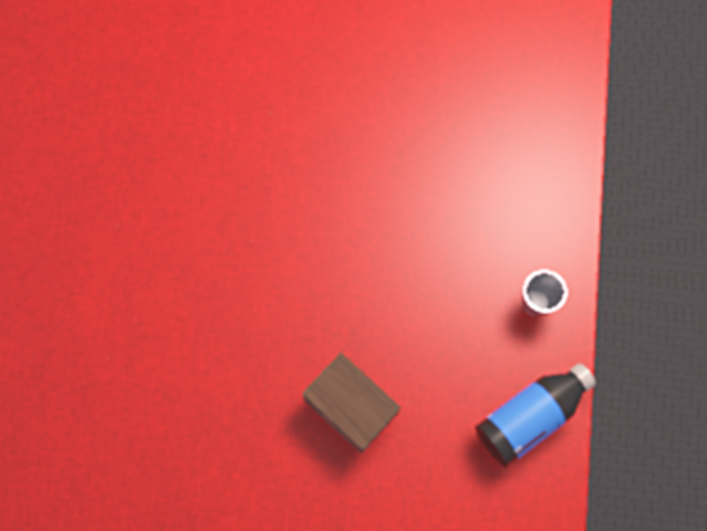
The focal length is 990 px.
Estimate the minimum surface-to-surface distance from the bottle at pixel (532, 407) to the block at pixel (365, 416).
~8.3 cm
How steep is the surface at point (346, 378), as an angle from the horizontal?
~0 degrees
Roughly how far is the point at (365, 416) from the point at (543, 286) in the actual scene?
~25.7 cm
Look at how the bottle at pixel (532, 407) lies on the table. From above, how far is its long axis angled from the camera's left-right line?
~36 degrees
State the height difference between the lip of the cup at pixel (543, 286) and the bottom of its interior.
~5.4 cm
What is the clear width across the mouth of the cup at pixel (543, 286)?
~4.3 cm
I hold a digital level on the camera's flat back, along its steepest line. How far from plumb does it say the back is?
~74 degrees
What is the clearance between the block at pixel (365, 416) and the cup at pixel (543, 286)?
~18.0 cm
